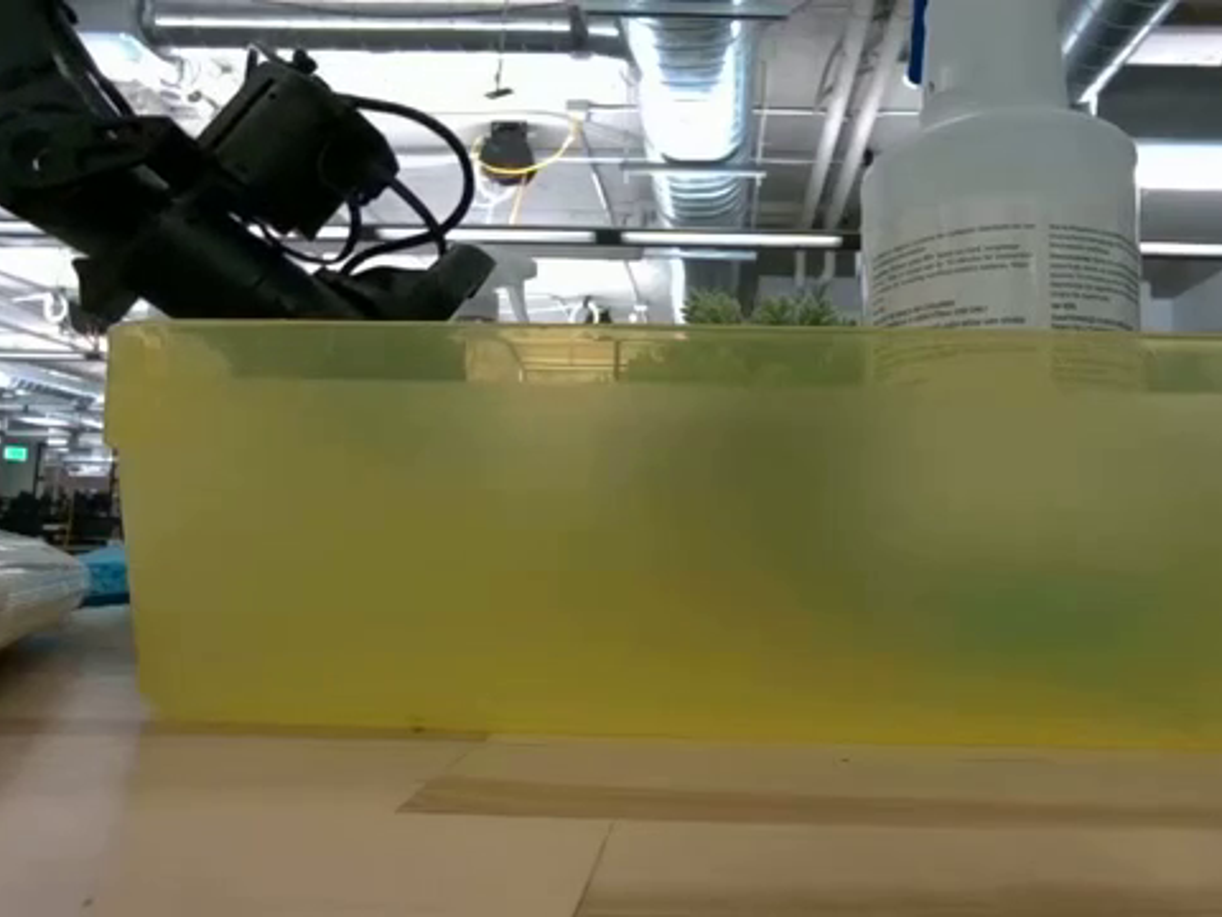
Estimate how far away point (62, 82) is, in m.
0.38
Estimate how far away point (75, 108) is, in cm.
37.6
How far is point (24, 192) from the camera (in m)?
0.37
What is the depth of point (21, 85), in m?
0.38
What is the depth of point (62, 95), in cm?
37.6
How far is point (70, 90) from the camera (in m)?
0.38
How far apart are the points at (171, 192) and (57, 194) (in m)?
0.07
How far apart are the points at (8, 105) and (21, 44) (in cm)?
3.8
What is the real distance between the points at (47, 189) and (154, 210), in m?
0.05
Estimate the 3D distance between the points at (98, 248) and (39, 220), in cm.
3.5
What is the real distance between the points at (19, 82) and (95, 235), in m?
0.07
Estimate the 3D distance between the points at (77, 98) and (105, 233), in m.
0.06
